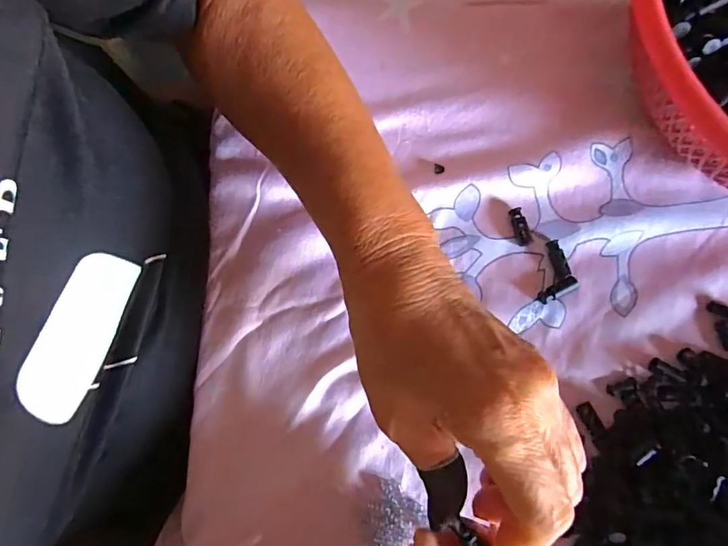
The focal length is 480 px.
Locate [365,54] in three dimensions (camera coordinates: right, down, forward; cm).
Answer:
(0.1, -15.0, 33.1)

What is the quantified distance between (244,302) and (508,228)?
0.175m

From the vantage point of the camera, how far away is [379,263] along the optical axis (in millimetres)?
209

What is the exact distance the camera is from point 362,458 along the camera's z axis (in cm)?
28.4

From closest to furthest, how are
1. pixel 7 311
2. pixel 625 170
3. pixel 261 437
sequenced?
pixel 7 311 < pixel 261 437 < pixel 625 170

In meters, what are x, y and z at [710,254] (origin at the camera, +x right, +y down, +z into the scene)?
(0.219, -0.012, 0.305)

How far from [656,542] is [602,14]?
1.083 ft

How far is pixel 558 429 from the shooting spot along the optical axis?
0.194 metres

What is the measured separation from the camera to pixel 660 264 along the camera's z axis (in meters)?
0.303

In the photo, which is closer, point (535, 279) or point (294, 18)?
point (294, 18)

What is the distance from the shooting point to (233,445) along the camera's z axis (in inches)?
11.18

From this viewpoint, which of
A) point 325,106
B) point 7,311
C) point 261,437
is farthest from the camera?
point 261,437

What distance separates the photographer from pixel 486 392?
0.589 feet

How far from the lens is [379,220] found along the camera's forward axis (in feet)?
0.710

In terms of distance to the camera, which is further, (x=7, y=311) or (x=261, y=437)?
(x=261, y=437)

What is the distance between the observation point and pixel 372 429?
0.288 metres

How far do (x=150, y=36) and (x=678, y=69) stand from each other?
0.273 meters

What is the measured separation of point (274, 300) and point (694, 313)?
0.261 m

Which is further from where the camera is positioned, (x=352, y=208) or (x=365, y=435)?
(x=365, y=435)

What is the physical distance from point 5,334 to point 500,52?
0.326 m

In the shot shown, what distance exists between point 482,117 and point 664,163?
0.122m

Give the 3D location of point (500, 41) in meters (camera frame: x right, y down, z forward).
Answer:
(0.094, -0.160, 0.333)

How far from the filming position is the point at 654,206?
311 mm
